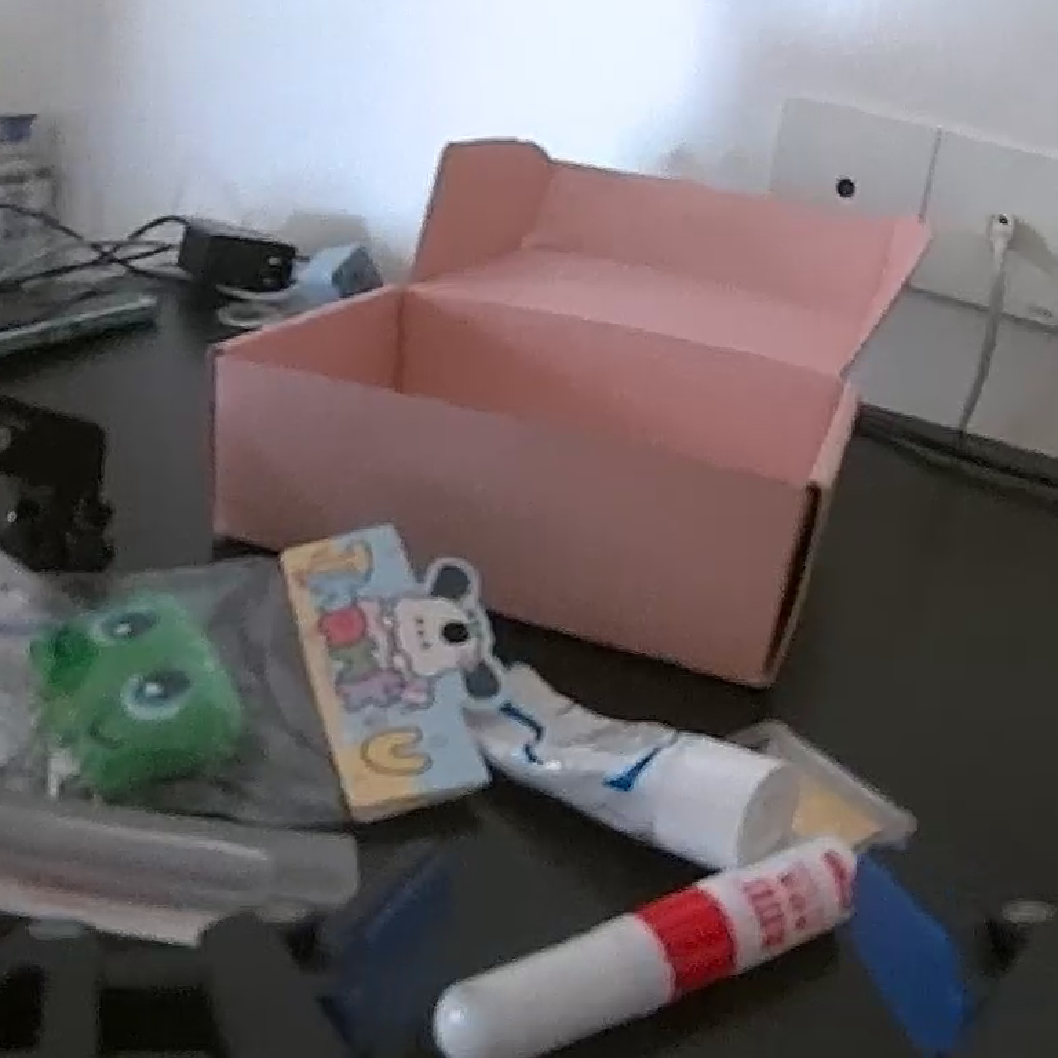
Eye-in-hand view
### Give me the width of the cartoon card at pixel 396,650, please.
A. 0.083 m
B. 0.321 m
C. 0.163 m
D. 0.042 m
D

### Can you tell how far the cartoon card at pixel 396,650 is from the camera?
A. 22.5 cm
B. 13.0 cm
A

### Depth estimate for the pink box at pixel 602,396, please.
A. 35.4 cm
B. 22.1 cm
A

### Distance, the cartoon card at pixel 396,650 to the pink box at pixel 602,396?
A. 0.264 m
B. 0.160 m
B

